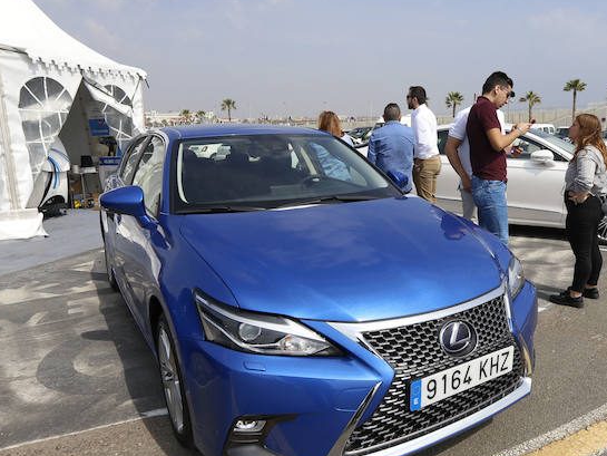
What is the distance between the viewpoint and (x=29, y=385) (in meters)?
3.50

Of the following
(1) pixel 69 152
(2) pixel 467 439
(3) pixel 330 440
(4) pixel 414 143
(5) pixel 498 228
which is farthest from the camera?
(1) pixel 69 152

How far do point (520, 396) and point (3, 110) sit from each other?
856 cm

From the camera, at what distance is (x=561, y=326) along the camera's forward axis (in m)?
3.87

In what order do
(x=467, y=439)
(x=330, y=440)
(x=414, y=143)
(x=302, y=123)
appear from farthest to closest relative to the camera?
(x=302, y=123)
(x=414, y=143)
(x=467, y=439)
(x=330, y=440)

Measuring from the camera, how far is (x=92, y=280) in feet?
19.1

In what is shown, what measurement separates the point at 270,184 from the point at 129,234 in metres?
0.96

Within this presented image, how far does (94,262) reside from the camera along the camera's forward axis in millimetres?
6629

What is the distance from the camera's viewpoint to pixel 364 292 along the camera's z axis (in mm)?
2103

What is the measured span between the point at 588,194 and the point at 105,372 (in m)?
3.62

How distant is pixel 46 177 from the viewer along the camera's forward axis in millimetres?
9644

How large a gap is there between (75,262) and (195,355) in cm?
505

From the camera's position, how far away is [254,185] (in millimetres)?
3227

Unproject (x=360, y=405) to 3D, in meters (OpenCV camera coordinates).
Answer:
(0.21, 0.63, 1.96)

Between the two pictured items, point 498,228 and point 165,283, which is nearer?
point 165,283

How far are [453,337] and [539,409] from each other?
105cm

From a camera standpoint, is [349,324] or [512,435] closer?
[349,324]

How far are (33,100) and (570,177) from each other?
27.2 ft

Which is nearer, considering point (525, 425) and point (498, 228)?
point (525, 425)

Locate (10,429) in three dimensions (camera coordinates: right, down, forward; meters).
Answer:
(-1.47, 1.02, 3.00)

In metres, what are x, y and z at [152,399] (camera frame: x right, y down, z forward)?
(-0.83, 0.95, 3.18)

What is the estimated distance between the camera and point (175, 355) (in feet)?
8.01

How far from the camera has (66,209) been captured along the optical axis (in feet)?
35.8
